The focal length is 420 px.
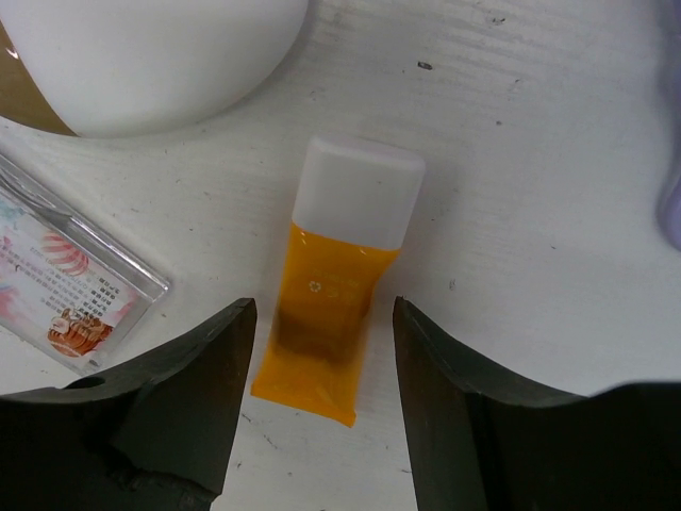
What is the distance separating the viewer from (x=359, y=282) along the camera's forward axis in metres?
0.130

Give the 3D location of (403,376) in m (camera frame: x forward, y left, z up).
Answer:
(0.126, -0.019, -0.035)

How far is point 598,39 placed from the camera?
0.372 ft

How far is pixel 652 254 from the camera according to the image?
13.9 cm

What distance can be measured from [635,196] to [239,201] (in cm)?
13.0

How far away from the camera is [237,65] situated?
109mm

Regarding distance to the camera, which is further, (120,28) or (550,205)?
(550,205)

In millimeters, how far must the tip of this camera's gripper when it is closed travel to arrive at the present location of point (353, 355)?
20

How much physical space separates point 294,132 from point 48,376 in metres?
0.167

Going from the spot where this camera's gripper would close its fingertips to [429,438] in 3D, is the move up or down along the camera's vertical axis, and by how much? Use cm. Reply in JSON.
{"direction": "down", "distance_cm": 2.2}

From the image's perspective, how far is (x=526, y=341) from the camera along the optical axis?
15.9cm

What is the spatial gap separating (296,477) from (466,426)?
0.559 ft

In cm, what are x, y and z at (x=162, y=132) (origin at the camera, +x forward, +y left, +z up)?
(13.8, 6.0, 4.3)

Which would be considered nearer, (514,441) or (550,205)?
(514,441)

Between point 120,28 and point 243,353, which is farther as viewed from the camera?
point 243,353

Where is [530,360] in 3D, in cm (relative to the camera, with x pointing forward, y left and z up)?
(16.3, -7.4, -3.9)

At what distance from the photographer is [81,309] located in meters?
0.156

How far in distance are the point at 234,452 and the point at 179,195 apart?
13.2 cm

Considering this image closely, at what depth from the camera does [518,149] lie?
0.421 feet

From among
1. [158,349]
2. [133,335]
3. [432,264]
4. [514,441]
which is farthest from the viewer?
[133,335]

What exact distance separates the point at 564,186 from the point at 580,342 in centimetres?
6.3

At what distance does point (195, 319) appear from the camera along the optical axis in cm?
17.0

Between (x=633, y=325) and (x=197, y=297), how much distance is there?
0.165 m

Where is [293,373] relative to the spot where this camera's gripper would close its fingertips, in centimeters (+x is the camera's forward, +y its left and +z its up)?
(0.9, 1.2, -2.6)

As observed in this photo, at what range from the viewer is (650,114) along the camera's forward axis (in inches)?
4.72

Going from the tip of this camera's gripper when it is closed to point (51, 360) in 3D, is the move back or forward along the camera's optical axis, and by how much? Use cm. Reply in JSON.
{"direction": "forward", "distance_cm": 4.0}

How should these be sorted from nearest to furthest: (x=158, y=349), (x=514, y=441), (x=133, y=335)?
(x=514, y=441), (x=158, y=349), (x=133, y=335)
